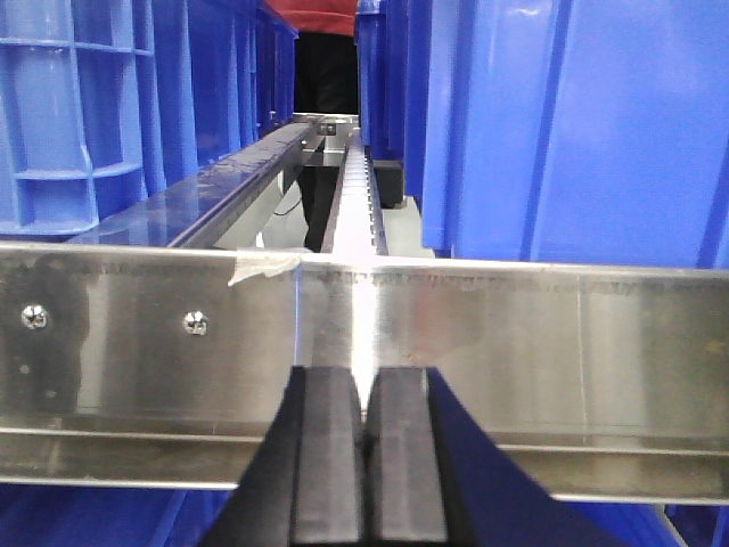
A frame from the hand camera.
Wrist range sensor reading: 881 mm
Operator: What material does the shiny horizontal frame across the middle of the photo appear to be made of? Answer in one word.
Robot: Metal
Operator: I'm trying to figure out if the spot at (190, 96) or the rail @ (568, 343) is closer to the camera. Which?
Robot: The rail @ (568, 343)
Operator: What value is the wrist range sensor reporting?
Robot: 881 mm
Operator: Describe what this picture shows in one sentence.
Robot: Dark gripper fingers point toward a shiny metal frame with blue plastic bins behind it, and a person in dark trousers and a red top is partly visible in the background.
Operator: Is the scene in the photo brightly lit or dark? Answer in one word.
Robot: Bright
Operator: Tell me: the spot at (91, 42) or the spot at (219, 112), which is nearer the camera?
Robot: The spot at (91, 42)
